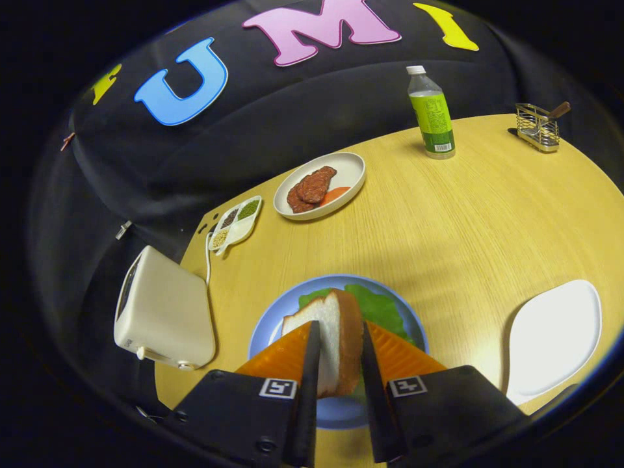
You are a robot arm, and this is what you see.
| white oval dish position in the image | column 346, row 171 |
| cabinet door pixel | Cabinet door not found. |
| the green-labelled bottle camera depth (millimetres) | 255 |
| camera-to-spot at pixel column 175, row 160 distance (millimetres) | 595 |
| the spot at pixel column 368, row 270 ↔ the blue plate at column 266, row 331 distance (millimetres) | 153 |
| camera-to-spot at pixel column 288, row 142 distance (millimetres) | 563 |
| distance from camera to the small divided condiment dish (millimetres) | 505 |
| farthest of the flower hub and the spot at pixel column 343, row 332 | Flower hub not visible. |
